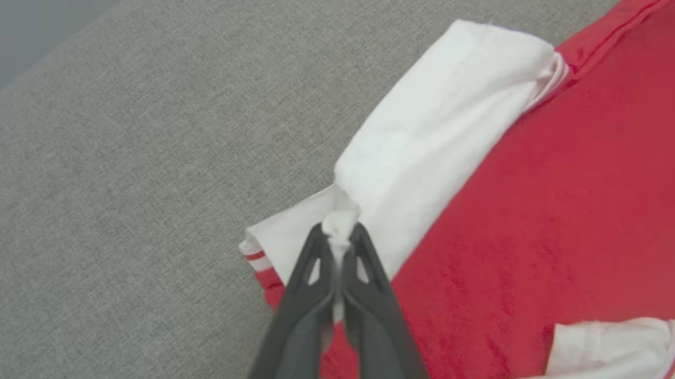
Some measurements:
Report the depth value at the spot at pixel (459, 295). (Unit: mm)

175 mm

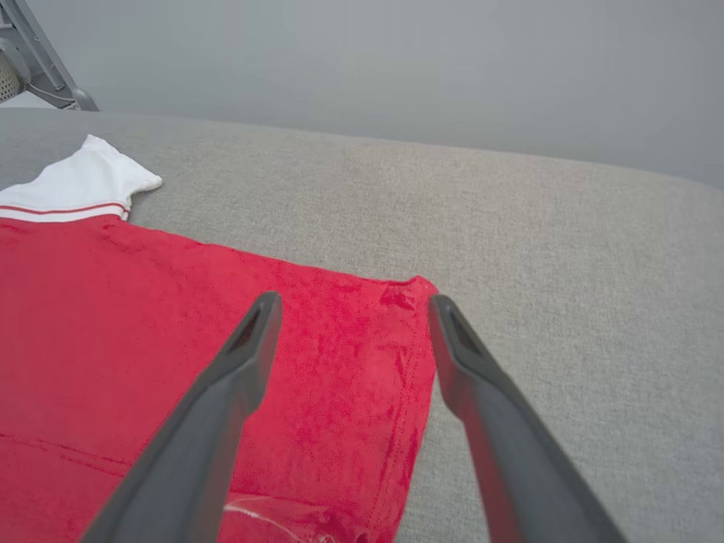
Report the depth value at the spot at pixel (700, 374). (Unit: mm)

233 mm

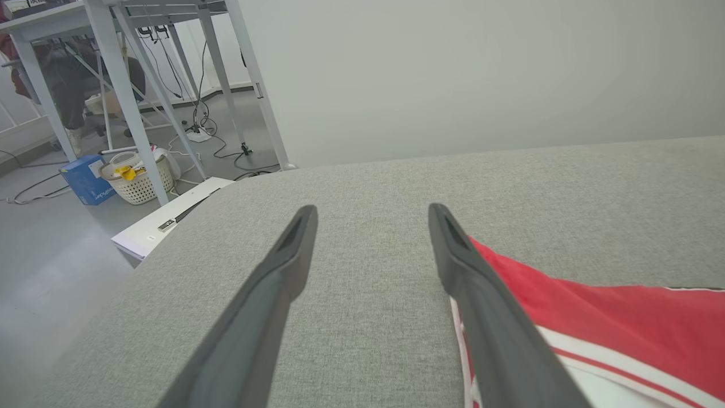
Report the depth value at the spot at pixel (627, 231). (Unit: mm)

233 mm

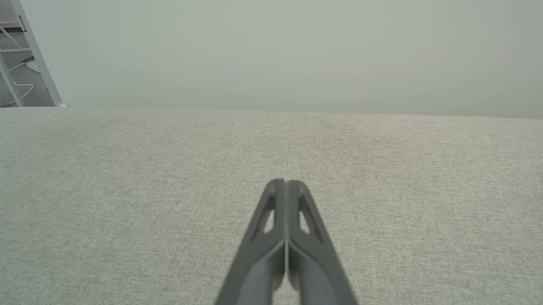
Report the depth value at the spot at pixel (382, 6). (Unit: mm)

505 mm

